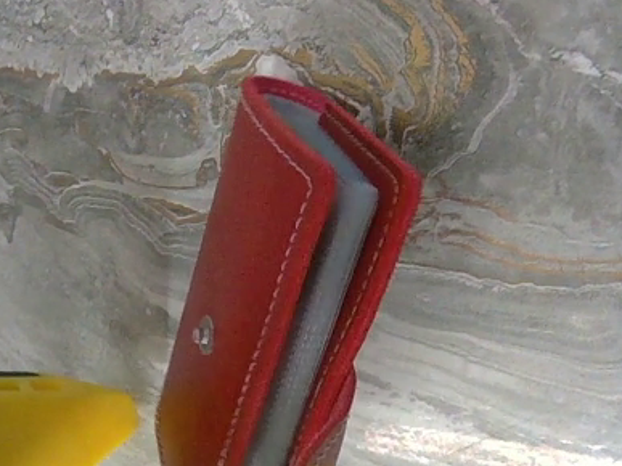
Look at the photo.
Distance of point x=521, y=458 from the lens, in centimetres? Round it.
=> Roughly 16 centimetres
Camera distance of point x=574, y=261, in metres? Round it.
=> Roughly 0.15 metres
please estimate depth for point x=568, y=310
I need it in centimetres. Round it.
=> Roughly 15 centimetres
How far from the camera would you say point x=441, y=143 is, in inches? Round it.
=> Roughly 6 inches
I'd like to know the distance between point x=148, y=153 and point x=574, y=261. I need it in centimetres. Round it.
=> Roughly 13 centimetres
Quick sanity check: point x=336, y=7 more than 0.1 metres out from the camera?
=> Yes
